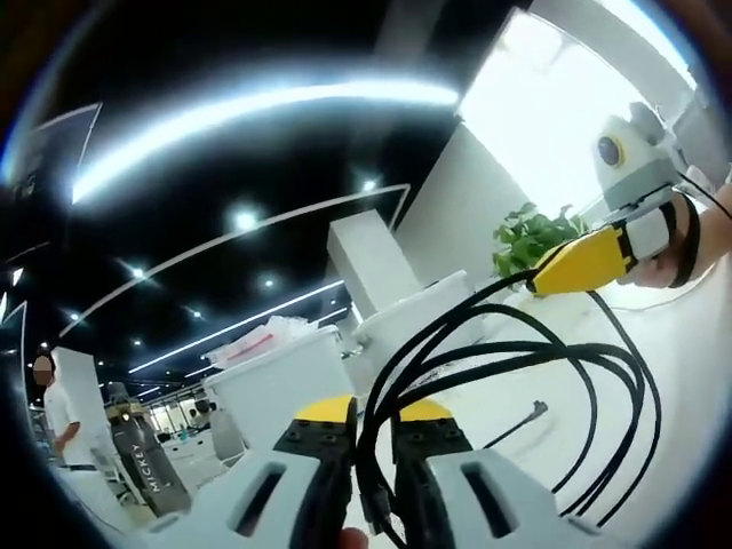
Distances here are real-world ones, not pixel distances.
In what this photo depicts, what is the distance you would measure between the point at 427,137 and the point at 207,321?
5.05 m

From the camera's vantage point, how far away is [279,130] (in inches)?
73.79

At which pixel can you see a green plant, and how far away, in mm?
(533, 235), 736 mm

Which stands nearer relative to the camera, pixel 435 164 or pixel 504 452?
pixel 504 452

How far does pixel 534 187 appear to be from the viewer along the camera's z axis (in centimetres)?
201.0

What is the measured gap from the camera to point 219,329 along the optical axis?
14.380 feet

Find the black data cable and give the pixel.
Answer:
(591, 389)

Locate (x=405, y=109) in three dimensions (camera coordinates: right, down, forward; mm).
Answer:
(351, -1913, 2217)

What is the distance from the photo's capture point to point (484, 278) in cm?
310.3

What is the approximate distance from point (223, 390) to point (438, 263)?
3.71m

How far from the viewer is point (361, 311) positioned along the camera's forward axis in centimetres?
348.3

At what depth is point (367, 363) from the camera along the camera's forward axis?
80.7 cm

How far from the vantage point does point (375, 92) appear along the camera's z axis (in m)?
1.56

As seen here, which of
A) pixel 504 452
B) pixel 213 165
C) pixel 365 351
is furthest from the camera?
pixel 213 165

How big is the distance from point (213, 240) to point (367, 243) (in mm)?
2042

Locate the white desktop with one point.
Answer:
(686, 379)

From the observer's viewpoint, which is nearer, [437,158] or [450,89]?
[450,89]

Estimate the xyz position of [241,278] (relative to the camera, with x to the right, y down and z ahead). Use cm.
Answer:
(-222.6, -0.8, 362.8)

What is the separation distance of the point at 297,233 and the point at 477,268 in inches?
105.00

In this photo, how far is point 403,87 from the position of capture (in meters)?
1.63
